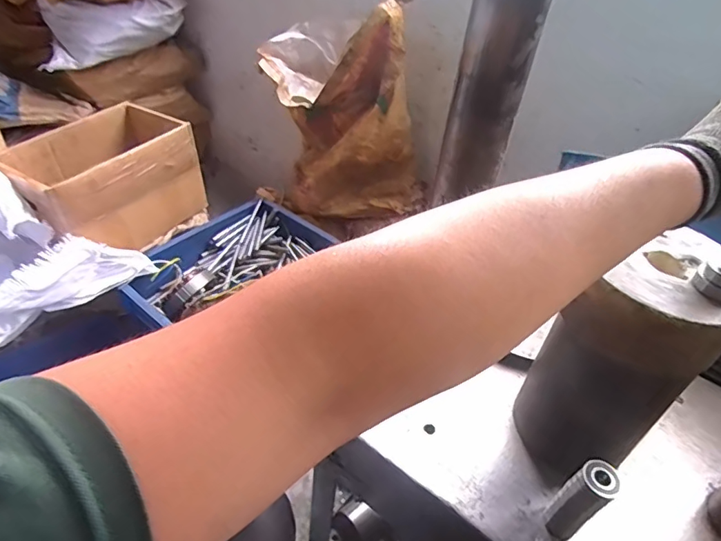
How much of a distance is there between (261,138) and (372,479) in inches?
50.41

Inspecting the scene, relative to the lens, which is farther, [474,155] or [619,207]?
[474,155]

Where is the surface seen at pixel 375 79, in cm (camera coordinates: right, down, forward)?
(3.4, -42.5, 109.0)

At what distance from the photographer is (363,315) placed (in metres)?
0.201

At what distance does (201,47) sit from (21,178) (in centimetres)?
92.6

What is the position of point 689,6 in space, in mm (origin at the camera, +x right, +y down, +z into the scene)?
(556, -446, 819)

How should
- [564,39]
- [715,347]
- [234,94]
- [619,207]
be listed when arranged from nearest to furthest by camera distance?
[619,207]
[715,347]
[564,39]
[234,94]

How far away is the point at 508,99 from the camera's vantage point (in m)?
0.443

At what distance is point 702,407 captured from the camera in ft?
2.063

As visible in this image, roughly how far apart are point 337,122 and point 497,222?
100.9 cm

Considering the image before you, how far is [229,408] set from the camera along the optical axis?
185 millimetres

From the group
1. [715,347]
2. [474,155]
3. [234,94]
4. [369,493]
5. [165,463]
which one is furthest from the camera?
[234,94]

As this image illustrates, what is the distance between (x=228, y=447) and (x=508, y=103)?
15.28 inches

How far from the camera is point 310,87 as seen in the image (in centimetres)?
118.0

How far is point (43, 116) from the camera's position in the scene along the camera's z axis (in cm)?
134.8

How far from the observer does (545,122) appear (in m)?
1.040

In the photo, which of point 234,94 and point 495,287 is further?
point 234,94

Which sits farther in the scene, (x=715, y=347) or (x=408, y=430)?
(x=408, y=430)

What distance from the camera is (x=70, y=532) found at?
15.2 cm

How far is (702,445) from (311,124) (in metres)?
1.074

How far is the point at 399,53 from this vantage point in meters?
1.007

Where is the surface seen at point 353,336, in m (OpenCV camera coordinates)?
(-0.003, 0.027, 0.201)

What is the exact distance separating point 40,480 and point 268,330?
0.284ft
